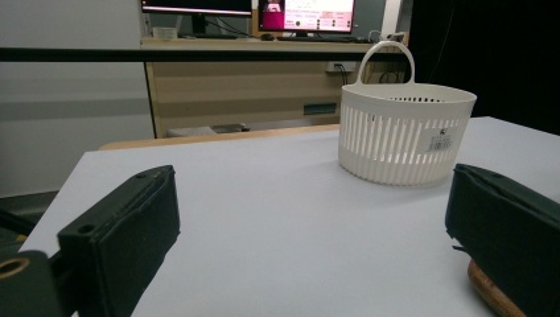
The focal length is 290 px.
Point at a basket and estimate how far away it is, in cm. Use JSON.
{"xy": [403, 119], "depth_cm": 30.3}
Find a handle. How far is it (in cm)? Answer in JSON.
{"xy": [386, 42], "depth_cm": 37.6}
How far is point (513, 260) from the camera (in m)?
0.07
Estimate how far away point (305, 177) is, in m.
0.35
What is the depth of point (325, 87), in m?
1.65
